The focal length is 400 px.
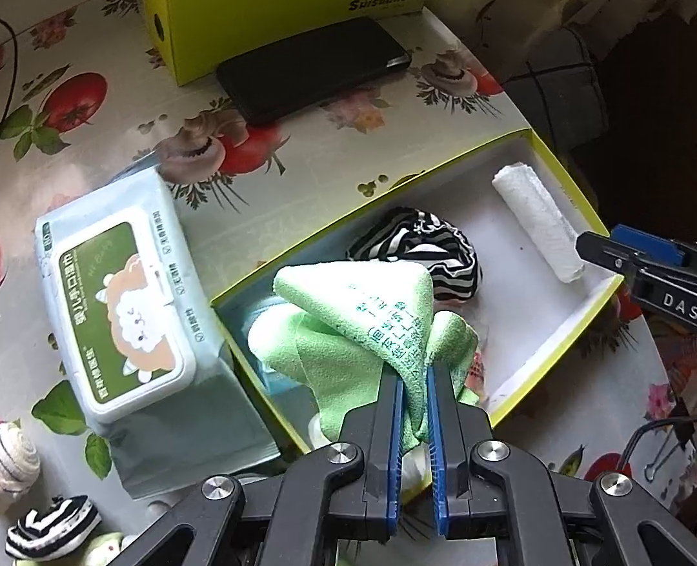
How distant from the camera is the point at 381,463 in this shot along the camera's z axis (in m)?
0.078

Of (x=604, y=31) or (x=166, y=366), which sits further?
(x=604, y=31)

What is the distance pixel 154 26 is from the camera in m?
0.253

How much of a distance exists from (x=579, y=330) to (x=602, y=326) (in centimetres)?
6.9

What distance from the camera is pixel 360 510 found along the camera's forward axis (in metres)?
0.069

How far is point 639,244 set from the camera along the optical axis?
0.225 metres

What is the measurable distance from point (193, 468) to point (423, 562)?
0.161 m

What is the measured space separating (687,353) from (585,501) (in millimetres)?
968

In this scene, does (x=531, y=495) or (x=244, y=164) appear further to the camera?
(x=244, y=164)

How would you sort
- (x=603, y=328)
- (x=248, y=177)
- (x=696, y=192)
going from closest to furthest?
1. (x=248, y=177)
2. (x=603, y=328)
3. (x=696, y=192)

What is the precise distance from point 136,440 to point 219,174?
0.183 metres

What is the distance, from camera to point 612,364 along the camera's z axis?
0.284m

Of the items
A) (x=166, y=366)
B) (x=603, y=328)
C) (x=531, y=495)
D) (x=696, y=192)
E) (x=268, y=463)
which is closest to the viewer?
(x=531, y=495)

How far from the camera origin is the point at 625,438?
0.875ft

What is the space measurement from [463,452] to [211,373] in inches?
5.16

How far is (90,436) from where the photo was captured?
0.203 m

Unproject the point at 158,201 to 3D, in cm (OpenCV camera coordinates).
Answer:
(-10.3, -4.2, 19.3)

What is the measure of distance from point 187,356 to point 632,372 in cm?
35.1

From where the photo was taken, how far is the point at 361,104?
306 mm

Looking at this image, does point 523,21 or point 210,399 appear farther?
point 523,21

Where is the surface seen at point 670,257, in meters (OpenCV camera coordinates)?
(0.217, -0.017, 0.205)

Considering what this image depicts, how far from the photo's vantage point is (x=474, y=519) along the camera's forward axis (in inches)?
2.54

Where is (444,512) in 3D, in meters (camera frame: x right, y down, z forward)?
(0.017, 0.045, 0.067)
